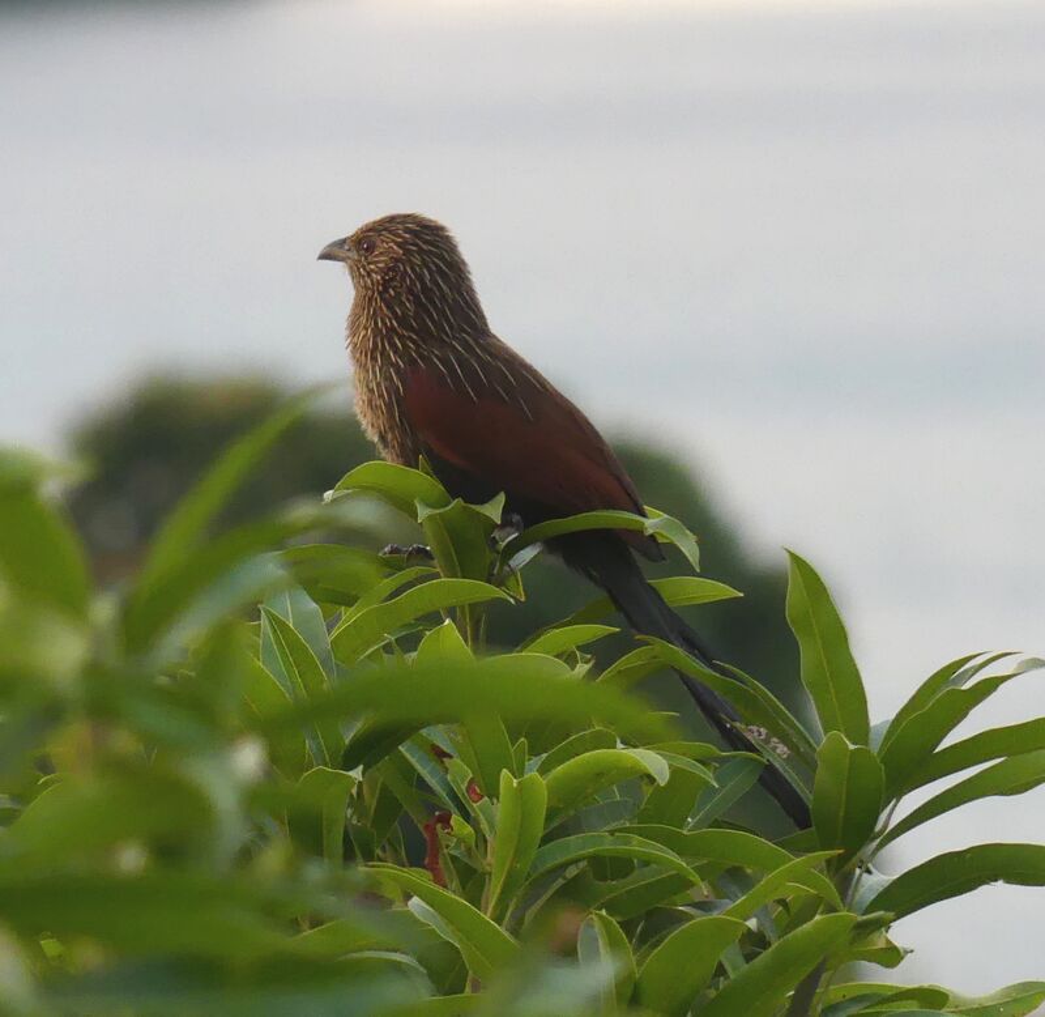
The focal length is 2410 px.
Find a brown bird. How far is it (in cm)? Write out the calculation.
Location: (502, 429)
Opposite edges: (345, 241), (805, 826)
Size in the image = √((805 − 345)² + (826 − 241)²) = 744 px
Actual size ≈ 36.0 cm
Depth = focal length × actual size ÷ size in the image = 2410 × 36.0 ÷ 744 = 116.6 cm
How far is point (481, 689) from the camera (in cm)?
53.8
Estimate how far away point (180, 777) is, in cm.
53.0
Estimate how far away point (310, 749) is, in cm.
74.2
